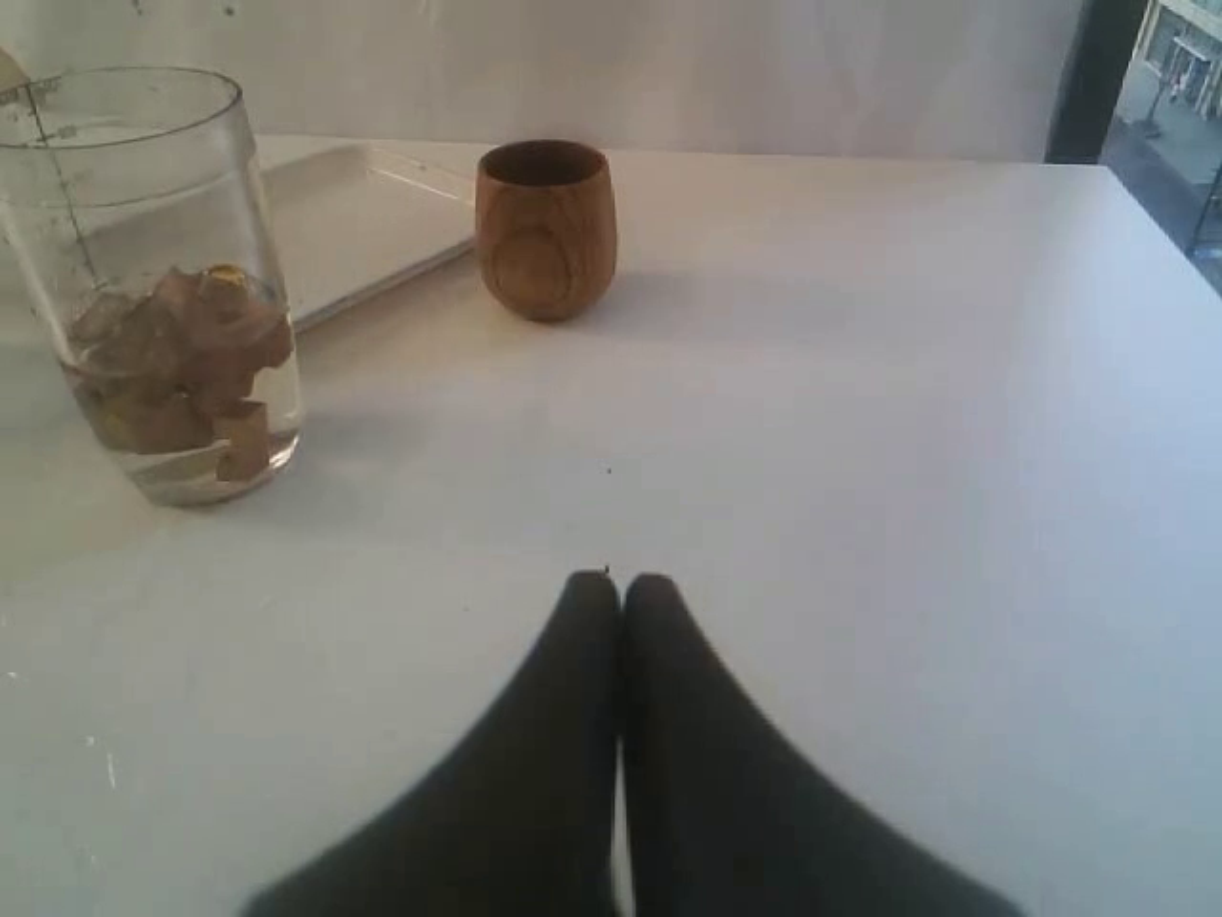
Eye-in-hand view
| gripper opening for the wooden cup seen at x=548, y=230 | 2.8 inches |
